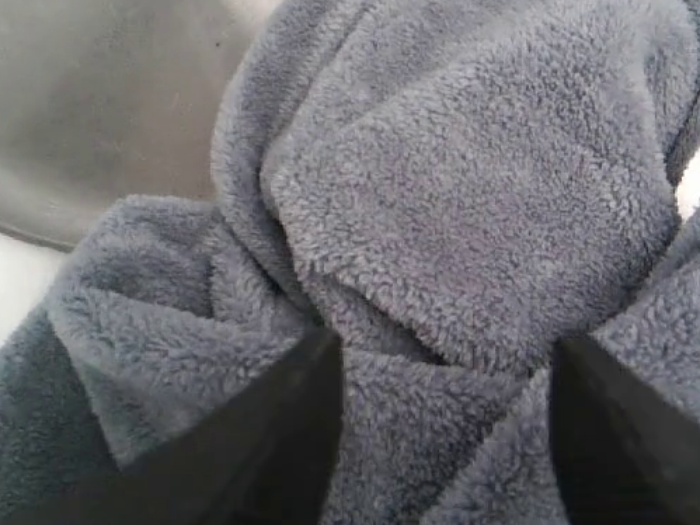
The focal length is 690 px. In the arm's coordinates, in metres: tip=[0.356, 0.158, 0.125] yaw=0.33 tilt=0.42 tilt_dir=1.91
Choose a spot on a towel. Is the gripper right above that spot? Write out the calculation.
Towel: pixel (465, 120)
Where the gripper would land: (442, 382)
Offset right in the picture ≈ 0.005 m
Offset up in the picture ≈ 0.064 m
Picture right, in the arm's axes = (cos(yaw), sin(yaw)) = (cos(0.33), sin(0.33)) = (0.946, 0.324)
Picture up, in the arm's axes = (-sin(yaw), cos(yaw)) = (-0.324, 0.946)
Move = offset right * picture right + offset up * picture up = 0.005 * (0.946, 0.324) + 0.064 * (-0.324, 0.946) = (-0.016, 0.062) m
Goal = tip + move = (0.356, 0.158) + (-0.016, 0.062) = (0.340, 0.220) m
Distance to move = sqrt((-0.016)^2 + 0.062^2) = 0.064 m
Lined up (within 0.02 m)? 0.064 >= 0.02, so no
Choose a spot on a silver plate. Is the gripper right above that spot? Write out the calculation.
Silver plate: pixel (125, 14)
Where the gripper would land: (442, 382)
Offset right in the picture ≈ -0.122 m
Offset up in the picture ≈ 0.120 m
Picture right, in the arm's axes = (cos(yaw), sin(yaw)) = (cos(0.33), sin(0.33)) = (0.946, 0.324)
Picture up, in the arm's axes = (-sin(yaw), cos(yaw)) = (-0.324, 0.946)
Move = offset right * picture right + offset up * picture up = -0.122 * (0.946, 0.324) + 0.120 * (-0.324, 0.946) = (-0.154, 0.074) m
Goal = tip + move = (0.356, 0.158) + (-0.154, 0.074) = (0.202, 0.232) m
Distance to move = sqrt((-0.154)^2 + 0.074^2) = 0.171 m
Lined up (within 0.02 m)? 0.171 >= 0.02, so no
